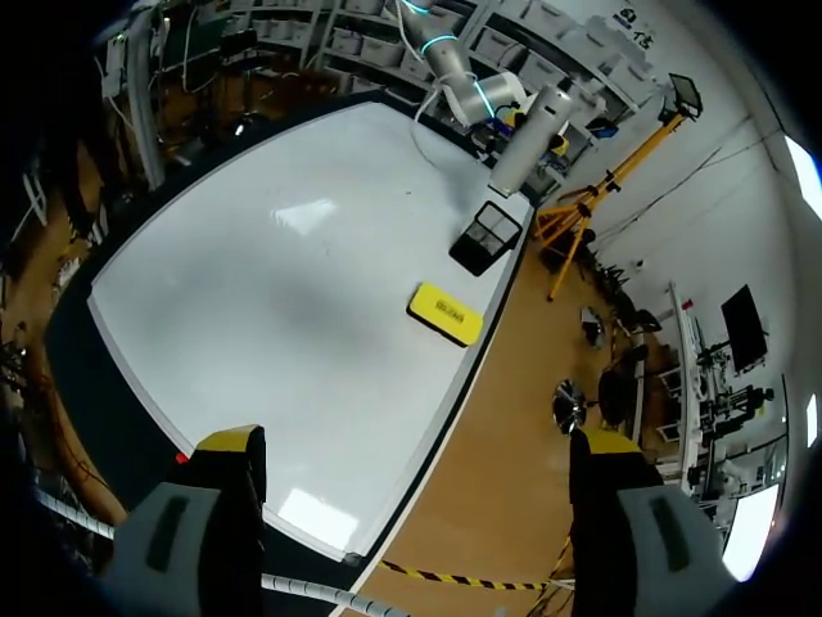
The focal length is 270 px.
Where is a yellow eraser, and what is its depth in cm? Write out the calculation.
Pixel: (432, 307)
Opposite edges: (415, 296), (478, 335)
Size in pixels = √((478 - 415)² + (335 - 296)²) = 74 px
Actual size ≈ 10.9 cm
Distance from the camera = focal length × actual size / size in pixels = 270 × 10.9 / 74 = 39.8 cm
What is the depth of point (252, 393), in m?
0.27
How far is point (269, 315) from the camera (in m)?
0.31
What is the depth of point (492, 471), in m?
1.14
